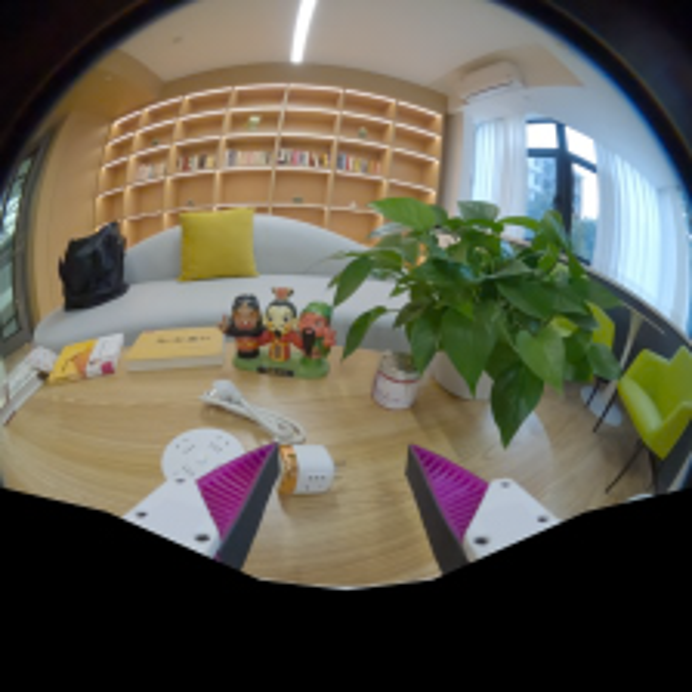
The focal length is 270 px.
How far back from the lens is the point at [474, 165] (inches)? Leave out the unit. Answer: 90.0
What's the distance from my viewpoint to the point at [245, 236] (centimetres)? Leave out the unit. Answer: 120.0
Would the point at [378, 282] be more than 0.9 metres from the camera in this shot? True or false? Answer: true
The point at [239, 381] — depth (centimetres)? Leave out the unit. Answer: 42.4
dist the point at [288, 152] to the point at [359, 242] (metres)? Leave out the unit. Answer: 1.266
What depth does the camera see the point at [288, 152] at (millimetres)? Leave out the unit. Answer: 2162
